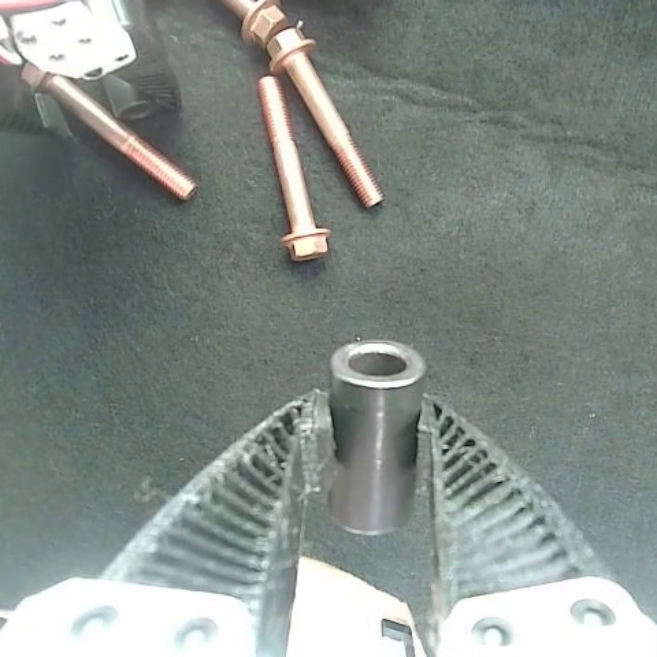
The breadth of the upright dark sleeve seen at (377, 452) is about 1.8 cm.
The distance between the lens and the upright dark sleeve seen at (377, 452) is 12.8 cm.
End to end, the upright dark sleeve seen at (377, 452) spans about 4.3 cm.
